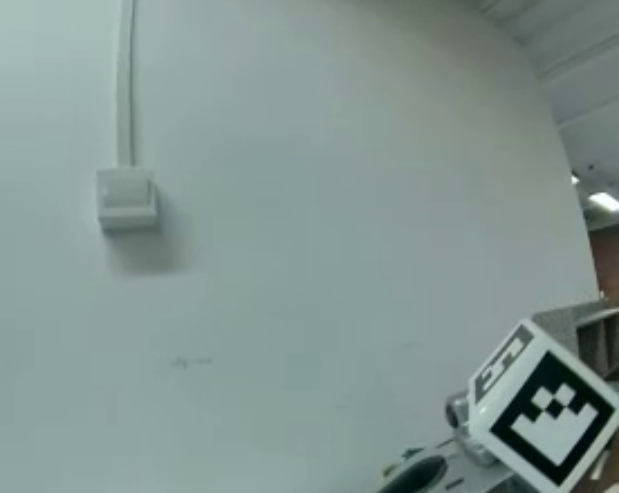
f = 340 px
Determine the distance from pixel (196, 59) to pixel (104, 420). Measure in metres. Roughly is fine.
0.70
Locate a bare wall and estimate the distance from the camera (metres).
(254, 386), 0.53 m
